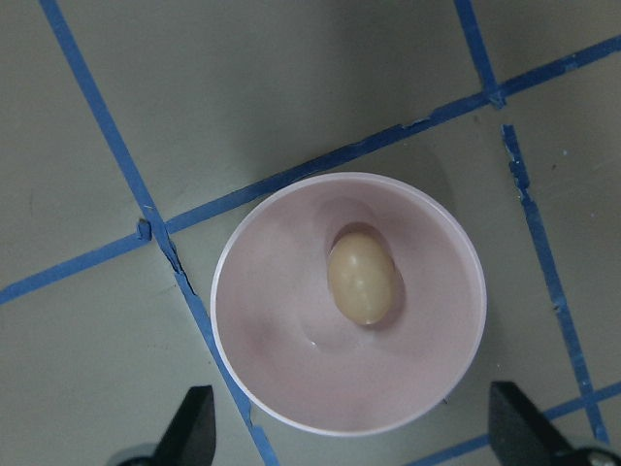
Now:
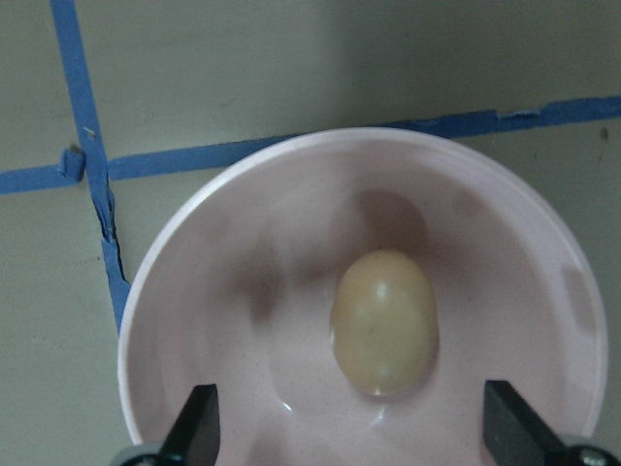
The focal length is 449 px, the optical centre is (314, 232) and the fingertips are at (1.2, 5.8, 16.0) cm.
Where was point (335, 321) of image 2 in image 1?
[331, 286]
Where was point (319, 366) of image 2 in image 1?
[332, 317]
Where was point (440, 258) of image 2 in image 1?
[387, 228]
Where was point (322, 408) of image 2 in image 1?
[341, 342]
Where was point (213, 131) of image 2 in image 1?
[225, 186]
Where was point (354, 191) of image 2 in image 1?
[321, 202]
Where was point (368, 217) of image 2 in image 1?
[335, 215]
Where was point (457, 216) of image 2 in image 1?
[386, 203]
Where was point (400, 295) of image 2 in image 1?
[364, 260]
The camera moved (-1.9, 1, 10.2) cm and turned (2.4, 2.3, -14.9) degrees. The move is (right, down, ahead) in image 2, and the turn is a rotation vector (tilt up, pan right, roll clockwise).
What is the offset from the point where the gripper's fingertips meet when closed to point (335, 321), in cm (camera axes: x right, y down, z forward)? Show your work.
Same point in image 1: (331, 286)
Lens distortion: small
Corrected for the turn = (331, 286) rotated by (-2.4, -2.3, 14.9) degrees = (296, 305)
Disparity in x = 296 - 335 = -39 px
Pixels from centre = 296 - 314 = -18 px
Depth = (focal length * move right - pixels from centre * move ahead) / disparity = (449 * (-1.9) - (-18) * 10.2) / (-39) = (-853.1 - (-183.6)) / (-39) = -669.5 / (-39) = 17.2 cm
Right of the camera = (x - centre x) * depth / focal length = (335 - 314) * 17.2 / 449 = 0.8 cm
Down from the camera = (y - centre y) * depth / focal length = (321 - 232) * 17.2 / 449 = 3.4 cm
From the fingertips = (right, down, depth) - fingertips = (0.8, 3.4, 17.2) - (1.2, 5.8, 16.0) = (-0.4, -2.4, 1.2) cm
Between the fingers? no
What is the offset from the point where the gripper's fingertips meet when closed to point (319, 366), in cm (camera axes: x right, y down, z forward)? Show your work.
Same point in image 1: (332, 317)
Lens distortion: small
Corrected for the turn = (332, 317) rotated by (-2.4, -2.3, 14.9) degrees = (289, 336)
Disparity in x = 289 - 319 = -30 px
Pixels from centre = 289 - 314 = -25 px
Depth = (focal length * move right - pixels from centre * move ahead) / disparity = (449 * (-1.9) - (-25) * 10.2) / (-30) = (-853.1 - (-255)) / (-30) = -598.1 / (-30) = 19.9 cm
Right of the camera = (x - centre x) * depth / focal length = (319 - 314) * 19.9 / 449 = 0.2 cm
Down from the camera = (y - centre y) * depth / focal length = (366 - 232) * 19.9 / 449 = 5.9 cm
From the fingertips = (right, down, depth) - fingertips = (0.2, 5.9, 19.9) - (1.2, 5.8, 16.0) = (-1.0, 0.1, 3.9) cm
Between the fingers? no
